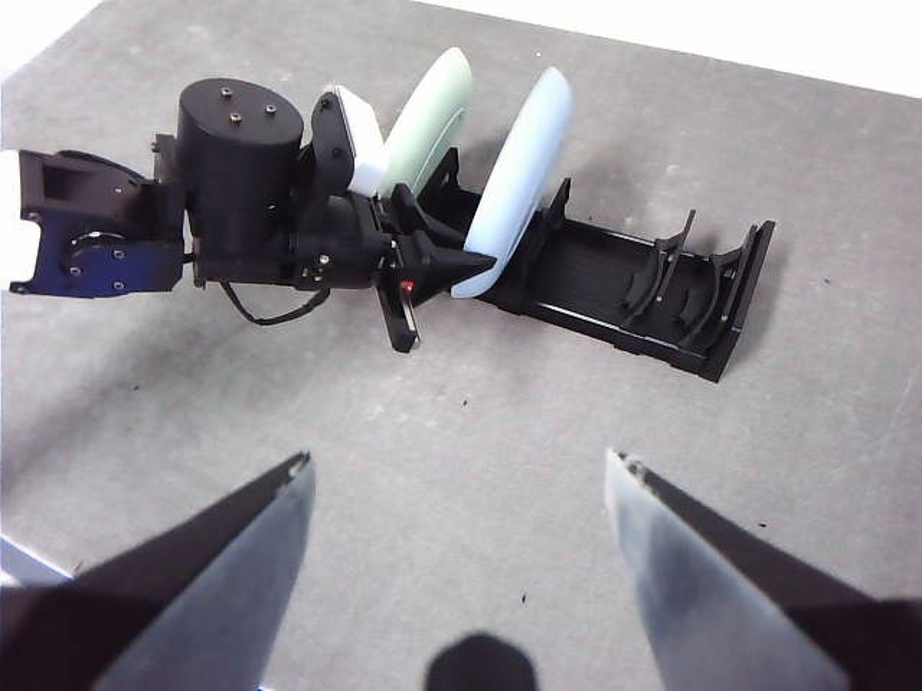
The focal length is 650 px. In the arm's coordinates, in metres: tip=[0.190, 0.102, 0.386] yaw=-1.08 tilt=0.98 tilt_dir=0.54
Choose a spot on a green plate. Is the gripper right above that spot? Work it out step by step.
Green plate: pixel (430, 121)
Spot straight below the gripper: (495, 678)
Error right in the picture ≈ -0.046 m
Error up in the picture ≈ 0.373 m
Picture right, in the arm's axes = (cos(yaw), sin(yaw)) = (cos(-1.08), sin(-1.08)) = (0.471, -0.882)
Picture up, in the arm's axes = (-sin(yaw), cos(yaw)) = (0.882, 0.471)
Move = error right × picture right + error up × picture up = -0.046 × (0.471, -0.882) + 0.373 × (0.882, 0.471) = (0.307, 0.216) m
Goal = tip + move = (0.190, 0.102) + (0.307, 0.216) = (0.497, 0.318) m
Distance to move = √(0.307² + 0.216²) = 0.375 m
Lined up (within 0.02 m)? 0.375 ≥ 0.02, so no
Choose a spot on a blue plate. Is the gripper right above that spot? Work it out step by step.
Blue plate: pixel (512, 173)
Spot straight below the gripper: (495, 678)
Error right in the picture ≈ 0.015 m
Error up in the picture ≈ 0.296 m
Picture right, in the arm's axes = (cos(yaw), sin(yaw)) = (cos(-1.08), sin(-1.08)) = (0.471, -0.882)
Picture up, in the arm's axes = (-sin(yaw), cos(yaw)) = (0.882, 0.471)
Move = error right × picture right + error up × picture up = 0.015 × (0.471, -0.882) + 0.296 × (0.882, 0.471) = (0.268, 0.126) m
Goal = tip + move = (0.190, 0.102) + (0.268, 0.126) = (0.458, 0.228) m
Distance to move = √(0.268² + 0.126²) = 0.296 m
Lined up (within 0.02 m)? 0.296 ≥ 0.02, so no
